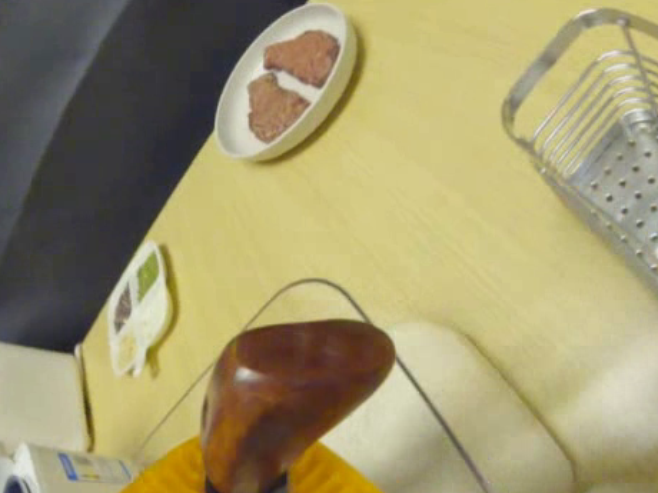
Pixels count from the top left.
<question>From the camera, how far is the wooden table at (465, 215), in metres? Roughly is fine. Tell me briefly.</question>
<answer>About 0.28 m from the camera.</answer>
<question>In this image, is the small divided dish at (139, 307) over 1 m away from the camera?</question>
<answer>no</answer>
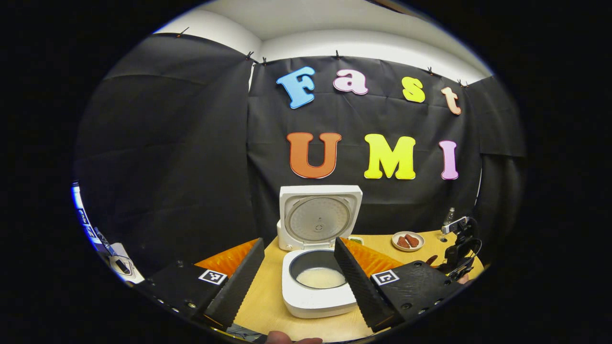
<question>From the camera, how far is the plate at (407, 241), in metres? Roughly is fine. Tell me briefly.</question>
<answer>About 0.59 m from the camera.</answer>
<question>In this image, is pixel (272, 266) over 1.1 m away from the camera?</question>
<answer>no</answer>
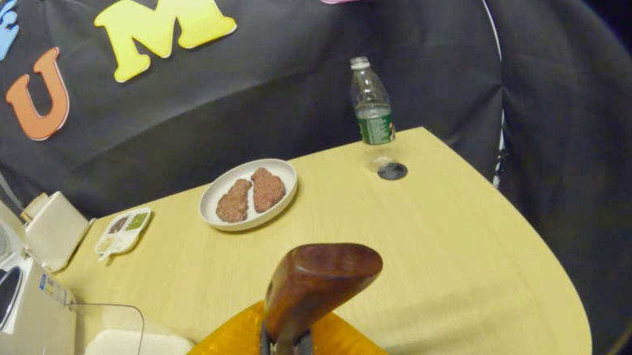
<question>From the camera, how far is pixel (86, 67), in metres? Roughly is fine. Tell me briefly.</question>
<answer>About 0.46 m from the camera.</answer>
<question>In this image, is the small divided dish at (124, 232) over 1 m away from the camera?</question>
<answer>no</answer>
